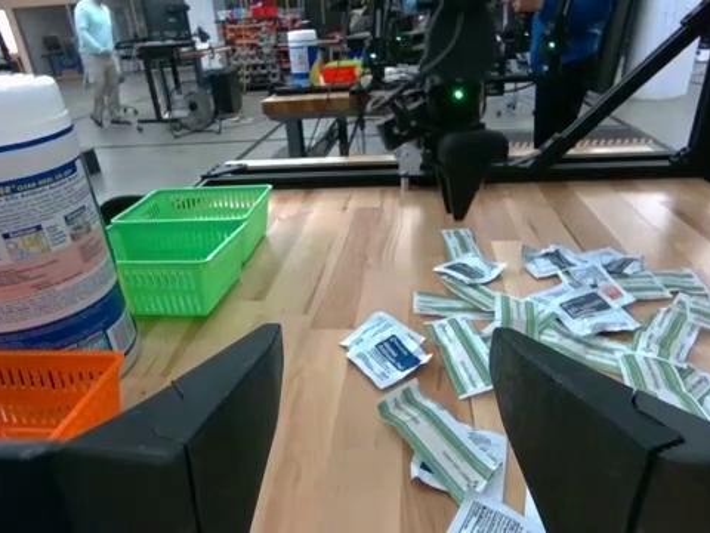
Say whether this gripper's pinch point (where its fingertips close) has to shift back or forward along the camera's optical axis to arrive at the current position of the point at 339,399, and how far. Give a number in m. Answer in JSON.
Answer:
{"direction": "forward", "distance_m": 0.224}

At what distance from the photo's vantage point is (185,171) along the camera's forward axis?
3.40m

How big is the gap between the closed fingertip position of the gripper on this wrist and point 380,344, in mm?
274

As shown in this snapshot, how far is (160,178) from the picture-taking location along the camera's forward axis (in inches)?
129.04

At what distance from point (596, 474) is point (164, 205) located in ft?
2.04

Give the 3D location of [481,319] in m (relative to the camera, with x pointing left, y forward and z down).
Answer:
(-0.107, 0.408, 0.045)

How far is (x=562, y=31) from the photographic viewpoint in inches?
68.78

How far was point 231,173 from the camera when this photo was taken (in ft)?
2.78

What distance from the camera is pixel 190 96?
14.303ft

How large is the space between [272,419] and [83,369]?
0.862 ft

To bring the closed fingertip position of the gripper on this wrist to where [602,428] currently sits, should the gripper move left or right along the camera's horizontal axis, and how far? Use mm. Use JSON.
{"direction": "right", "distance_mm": 26}

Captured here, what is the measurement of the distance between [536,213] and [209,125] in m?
4.40

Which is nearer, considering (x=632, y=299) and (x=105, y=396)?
(x=105, y=396)

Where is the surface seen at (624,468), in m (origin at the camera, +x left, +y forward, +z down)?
(-0.037, 0.064, 0.027)

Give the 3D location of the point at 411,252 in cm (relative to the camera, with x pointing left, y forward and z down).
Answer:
(-6.3, 53.4, -1.6)

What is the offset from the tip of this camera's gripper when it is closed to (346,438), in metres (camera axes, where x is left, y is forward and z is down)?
(0.015, 0.190, 0.088)

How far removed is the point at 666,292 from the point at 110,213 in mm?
630

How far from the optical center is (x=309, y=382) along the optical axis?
35.0 centimetres

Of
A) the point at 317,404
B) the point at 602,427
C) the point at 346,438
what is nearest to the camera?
the point at 602,427

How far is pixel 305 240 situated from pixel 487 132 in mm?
244

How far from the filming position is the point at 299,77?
6.492ft

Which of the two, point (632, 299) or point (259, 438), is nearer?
point (259, 438)

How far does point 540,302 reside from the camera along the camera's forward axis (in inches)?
16.49

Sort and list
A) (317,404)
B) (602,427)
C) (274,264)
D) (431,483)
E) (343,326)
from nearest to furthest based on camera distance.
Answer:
(602,427) → (431,483) → (317,404) → (343,326) → (274,264)

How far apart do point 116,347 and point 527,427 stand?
0.34m

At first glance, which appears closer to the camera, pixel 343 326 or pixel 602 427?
pixel 602 427

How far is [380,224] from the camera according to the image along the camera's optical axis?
617 millimetres
